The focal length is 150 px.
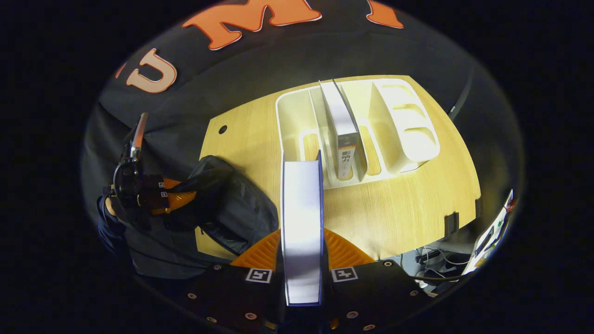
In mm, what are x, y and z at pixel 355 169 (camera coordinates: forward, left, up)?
(393, -159, 6)

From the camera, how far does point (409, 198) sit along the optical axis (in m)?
0.316

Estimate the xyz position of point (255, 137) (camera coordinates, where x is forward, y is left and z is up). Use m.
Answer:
(0.560, 0.170, 0.152)

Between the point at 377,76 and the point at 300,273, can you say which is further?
the point at 377,76

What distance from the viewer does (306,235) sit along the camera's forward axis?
10.8cm

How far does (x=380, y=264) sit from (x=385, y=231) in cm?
32.9

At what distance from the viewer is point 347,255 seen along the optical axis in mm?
87

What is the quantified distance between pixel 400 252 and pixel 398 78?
78.5 centimetres

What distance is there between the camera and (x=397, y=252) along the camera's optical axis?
277 millimetres

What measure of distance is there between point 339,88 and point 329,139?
0.599 feet

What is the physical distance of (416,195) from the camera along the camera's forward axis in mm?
312

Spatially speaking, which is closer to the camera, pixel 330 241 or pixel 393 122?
pixel 330 241

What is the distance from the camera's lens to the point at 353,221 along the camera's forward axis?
1.144 ft

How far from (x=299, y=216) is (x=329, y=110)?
0.194 m

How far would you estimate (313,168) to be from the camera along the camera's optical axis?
12.8 cm

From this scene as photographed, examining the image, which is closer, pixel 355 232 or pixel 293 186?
pixel 293 186

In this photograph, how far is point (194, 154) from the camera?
0.755 meters
